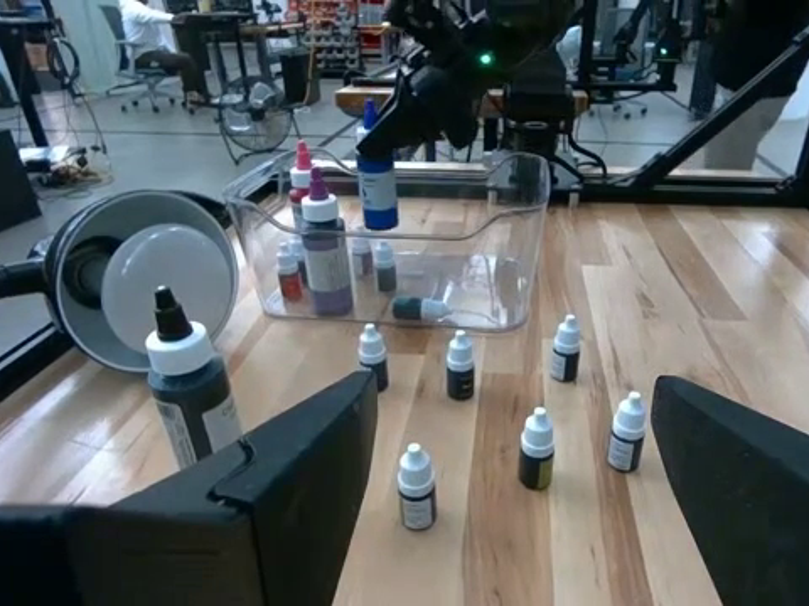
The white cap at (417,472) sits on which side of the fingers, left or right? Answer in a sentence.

The side of the gripper that the white cap at (417,472) is on is the left.

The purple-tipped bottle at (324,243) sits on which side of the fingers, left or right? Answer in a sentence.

The side of the gripper that the purple-tipped bottle at (324,243) is on is the left.

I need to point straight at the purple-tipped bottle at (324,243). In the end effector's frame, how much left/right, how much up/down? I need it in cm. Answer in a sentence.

The alignment correction needed for the purple-tipped bottle at (324,243) in gripper coordinates is 13.1 cm to the left and 4.4 cm down.

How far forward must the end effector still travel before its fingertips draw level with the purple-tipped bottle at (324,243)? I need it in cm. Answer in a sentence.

Only counting the approach direction, the purple-tipped bottle at (324,243) is forward of the fingertip plane by 32.3 cm.

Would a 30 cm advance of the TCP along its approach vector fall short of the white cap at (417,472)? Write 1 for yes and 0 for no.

0

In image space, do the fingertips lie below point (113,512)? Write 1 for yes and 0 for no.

0.

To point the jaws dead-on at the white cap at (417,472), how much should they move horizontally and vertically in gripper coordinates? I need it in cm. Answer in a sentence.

The alignment correction needed for the white cap at (417,472) in gripper coordinates is 3.9 cm to the left and 11.0 cm down.

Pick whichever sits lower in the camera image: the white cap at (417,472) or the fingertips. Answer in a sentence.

In the camera image, the white cap at (417,472) appears lower than the fingertips.

